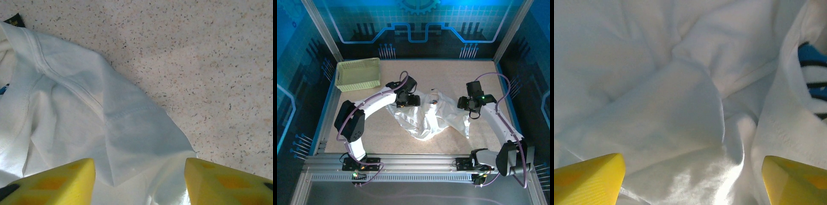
(1) From the wrist camera view, how far is the tiny dark label at x=14, y=19 from the fingertips? Round it.
Solution: About 11 in straight-line.
